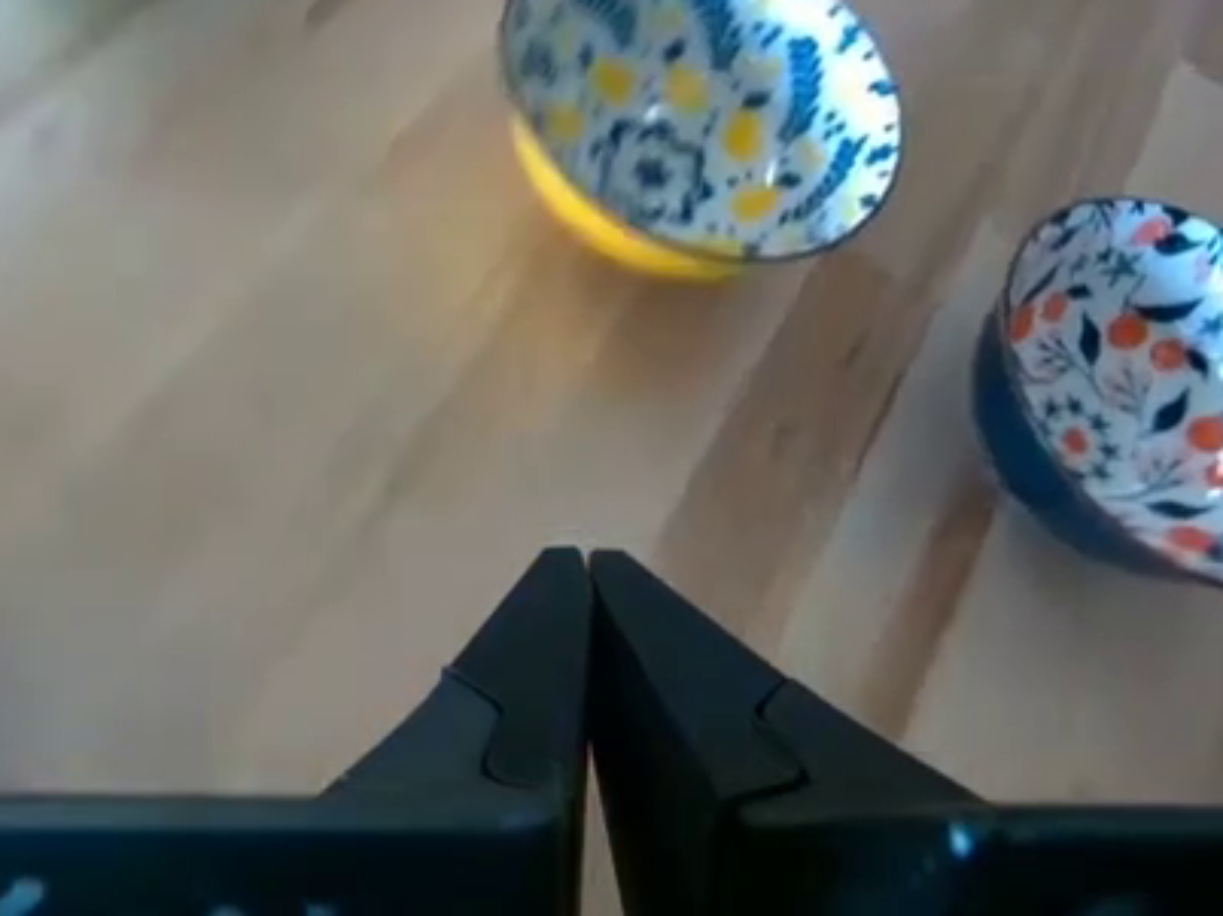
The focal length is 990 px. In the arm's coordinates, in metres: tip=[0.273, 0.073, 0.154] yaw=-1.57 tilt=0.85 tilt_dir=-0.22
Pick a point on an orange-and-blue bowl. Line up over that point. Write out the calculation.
Orange-and-blue bowl: at (1175, 403)
Spot straight below the gripper: (407, 785)
Error right in the picture ≈ 0.240 m
Error up in the picture ≈ 0.120 m
Picture right, in the arm's axes = (cos(yaw), sin(yaw)) = (cos(-1.57), sin(-1.57)) = (0.001, -1.000)
Picture up, in the arm's axes = (-sin(yaw), cos(yaw)) = (1.000, 0.001)
Move = error right × picture right + error up × picture up = 0.240 × (0.001, -1.000) + 0.120 × (1.000, 0.001) = (0.120, -0.240) m
New position = tip + move = (0.273, 0.073) + (0.120, -0.240) = (0.393, -0.167) m
Length of the move = √(0.120² + (-0.240)²) = 0.268 m
Lined up before moving (within 0.02 m)? 0.268 ≥ 0.02, so no
